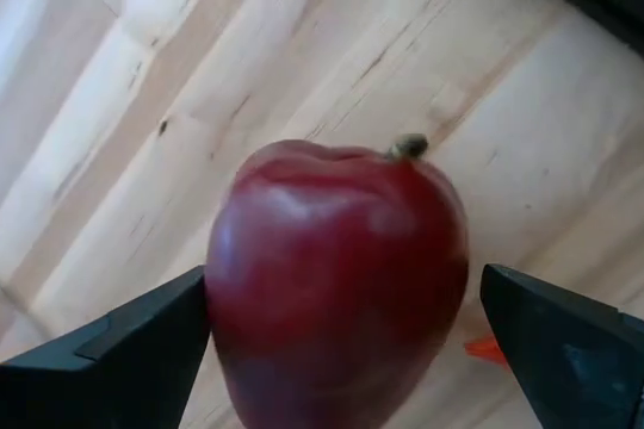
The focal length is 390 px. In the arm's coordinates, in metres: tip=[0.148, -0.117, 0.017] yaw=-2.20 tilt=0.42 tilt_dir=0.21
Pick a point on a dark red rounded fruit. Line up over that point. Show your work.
Dark red rounded fruit: pixel (336, 286)
Going straight down, the gripper lands at: (358, 281)
Gap right in the picture ≈ 0.003 m
Gap up in the picture ≈ 0.007 m
Picture right, in the arm's axes = (cos(yaw), sin(yaw)) = (cos(-2.20), sin(-2.20)) = (-0.589, -0.808)
Picture up, in the arm's axes = (-sin(yaw), cos(yaw)) = (0.808, -0.589)
Move = gap right × picture right + gap up × picture up = 0.003 × (-0.589, -0.808) + 0.007 × (0.808, -0.589) = (0.004, -0.007) m
Goal = tip + move = (0.148, -0.117) + (0.004, -0.007) = (0.152, -0.124) m
Distance to move = √(0.004² + (-0.007)²) = 0.008 m
Lined up before the move (within 0.02 m)? 0.008 < 0.02, so yes
